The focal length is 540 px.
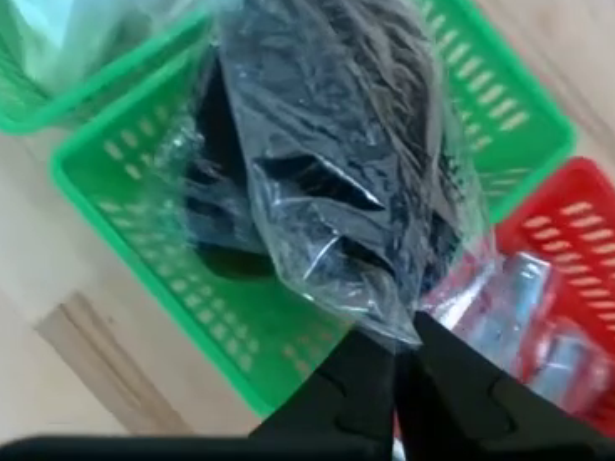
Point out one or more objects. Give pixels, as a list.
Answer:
- clear bag [325,180]

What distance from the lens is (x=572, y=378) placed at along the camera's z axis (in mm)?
240

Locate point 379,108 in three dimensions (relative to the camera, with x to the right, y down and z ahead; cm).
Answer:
(1.3, -2.2, 9.8)

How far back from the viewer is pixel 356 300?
9.2 cm

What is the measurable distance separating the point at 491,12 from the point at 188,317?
0.20 m

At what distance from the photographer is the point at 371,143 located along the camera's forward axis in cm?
9.7

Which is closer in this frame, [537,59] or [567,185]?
[567,185]

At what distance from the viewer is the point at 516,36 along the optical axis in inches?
10.26

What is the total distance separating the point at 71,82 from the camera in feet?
0.64

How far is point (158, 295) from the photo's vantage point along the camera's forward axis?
174mm

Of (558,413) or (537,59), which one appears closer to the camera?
(558,413)

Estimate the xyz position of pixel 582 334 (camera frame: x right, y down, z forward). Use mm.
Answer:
(128, 49, 246)

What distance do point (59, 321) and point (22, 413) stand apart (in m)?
0.04

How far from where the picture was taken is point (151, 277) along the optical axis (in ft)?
0.57

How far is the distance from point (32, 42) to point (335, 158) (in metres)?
0.15

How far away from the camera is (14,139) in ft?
0.75

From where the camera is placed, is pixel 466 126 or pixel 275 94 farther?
pixel 466 126

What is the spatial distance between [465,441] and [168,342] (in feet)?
0.60
